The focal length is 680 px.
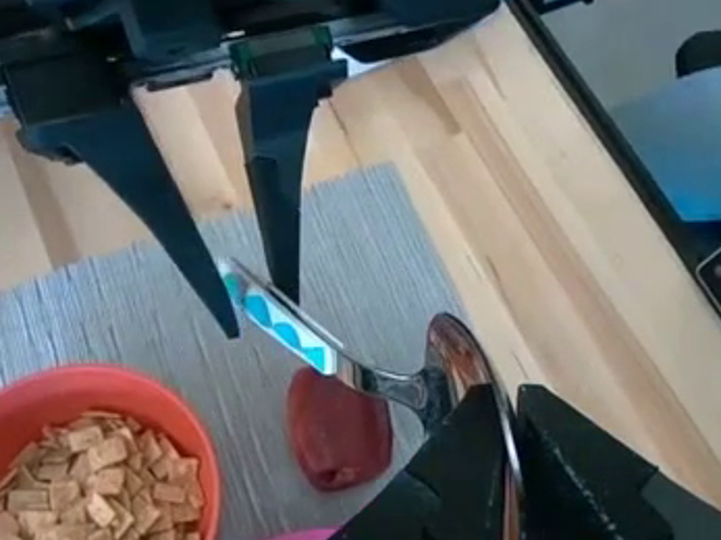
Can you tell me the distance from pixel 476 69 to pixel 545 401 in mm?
504

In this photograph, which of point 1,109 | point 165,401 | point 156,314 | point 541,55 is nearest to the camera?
point 1,109

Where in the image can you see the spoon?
(343,354)

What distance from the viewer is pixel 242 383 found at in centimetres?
45.2

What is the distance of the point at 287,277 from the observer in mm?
213

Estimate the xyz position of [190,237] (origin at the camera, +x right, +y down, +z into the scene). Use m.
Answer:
(-0.048, -0.009, 0.202)

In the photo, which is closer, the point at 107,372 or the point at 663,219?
the point at 107,372

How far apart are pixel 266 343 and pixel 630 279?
266 mm

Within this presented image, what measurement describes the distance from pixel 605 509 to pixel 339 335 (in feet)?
1.33

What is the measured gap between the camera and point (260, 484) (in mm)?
426

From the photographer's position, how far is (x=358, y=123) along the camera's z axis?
53.6 centimetres

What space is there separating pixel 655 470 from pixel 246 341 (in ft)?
1.33

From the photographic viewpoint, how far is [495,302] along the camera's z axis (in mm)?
474

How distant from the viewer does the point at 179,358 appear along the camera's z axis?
1.504 feet

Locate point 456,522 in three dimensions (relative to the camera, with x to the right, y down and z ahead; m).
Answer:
(0.009, 0.024, 0.061)

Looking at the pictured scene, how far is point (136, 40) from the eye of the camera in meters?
0.18

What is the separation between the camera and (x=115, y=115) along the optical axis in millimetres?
182

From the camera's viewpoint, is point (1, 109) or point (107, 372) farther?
point (107, 372)
